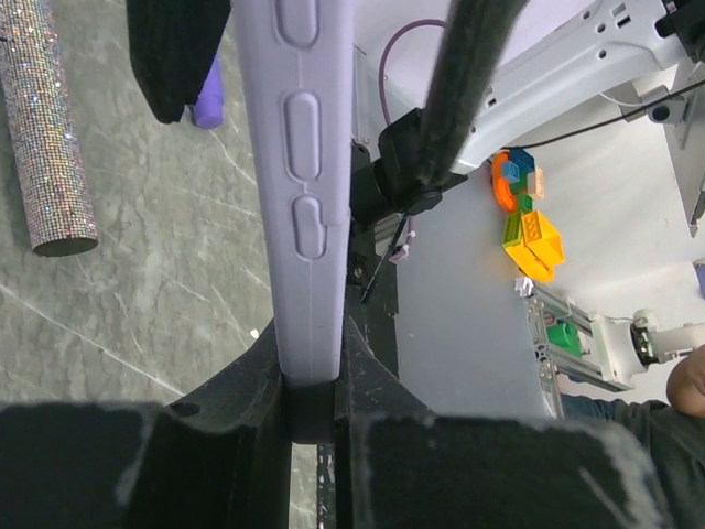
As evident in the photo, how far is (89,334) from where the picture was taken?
0.312 m

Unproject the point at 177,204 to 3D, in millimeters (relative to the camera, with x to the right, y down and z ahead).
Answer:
(-147, -50, 396)

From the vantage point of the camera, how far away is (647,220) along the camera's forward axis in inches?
64.87

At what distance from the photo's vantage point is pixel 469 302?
71.3 cm

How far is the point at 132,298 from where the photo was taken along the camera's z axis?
34.1cm

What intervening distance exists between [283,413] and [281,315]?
26 mm

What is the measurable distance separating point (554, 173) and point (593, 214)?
361 mm

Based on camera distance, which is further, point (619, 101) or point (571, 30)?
point (619, 101)

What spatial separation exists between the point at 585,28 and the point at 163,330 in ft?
1.264

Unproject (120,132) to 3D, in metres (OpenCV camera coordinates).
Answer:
(-0.188, -0.106, 0.378)

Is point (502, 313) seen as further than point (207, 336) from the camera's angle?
Yes

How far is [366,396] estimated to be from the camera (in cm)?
8.3

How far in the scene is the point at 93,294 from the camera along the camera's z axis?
0.321 m

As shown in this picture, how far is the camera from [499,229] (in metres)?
0.887

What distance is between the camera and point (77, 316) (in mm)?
309

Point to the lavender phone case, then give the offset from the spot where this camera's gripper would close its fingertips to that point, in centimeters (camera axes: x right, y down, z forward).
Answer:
(302,165), offset (0.4, -3.1, -8.6)

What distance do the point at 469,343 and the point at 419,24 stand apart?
0.456 m
